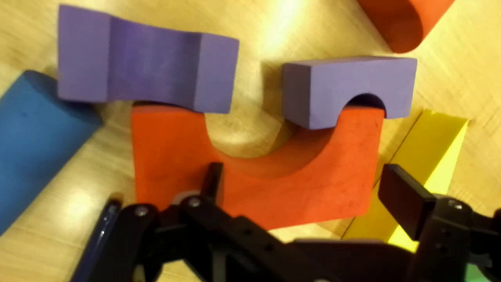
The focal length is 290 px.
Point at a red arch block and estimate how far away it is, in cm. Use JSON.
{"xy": [164, 156], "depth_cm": 14.4}
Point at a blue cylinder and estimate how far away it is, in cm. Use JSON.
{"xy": [35, 145], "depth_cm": 12.8}
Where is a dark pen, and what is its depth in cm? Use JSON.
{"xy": [99, 234], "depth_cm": 17.7}
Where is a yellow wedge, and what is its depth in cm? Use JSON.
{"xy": [427, 149], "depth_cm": 20.8}
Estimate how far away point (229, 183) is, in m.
0.158
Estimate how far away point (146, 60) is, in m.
0.137
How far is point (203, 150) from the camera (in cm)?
14.9
